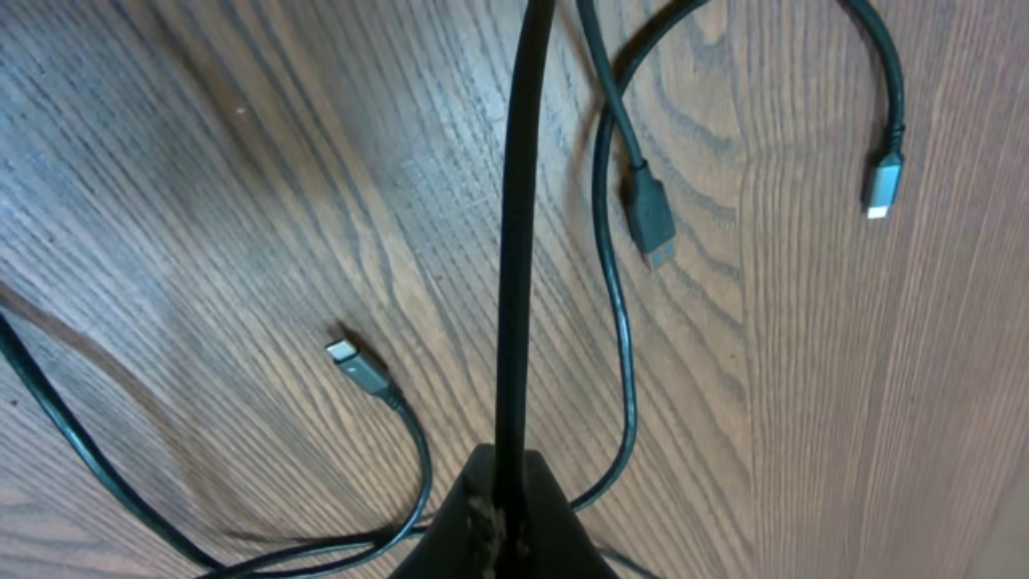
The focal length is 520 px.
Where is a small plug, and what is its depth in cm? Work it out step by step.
Location: (651, 224)
Edge pixels: (629, 221), (672, 210)
Span in the image = √((672 − 629)² + (221 − 210)²) = 44 px
Real span ≈ 1.7 cm
Distance = focal length × real span ÷ span in the image = 520 × 1.7 ÷ 44 = 20.1 cm
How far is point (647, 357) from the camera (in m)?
0.238
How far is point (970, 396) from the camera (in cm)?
34.9
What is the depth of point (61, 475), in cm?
18.5
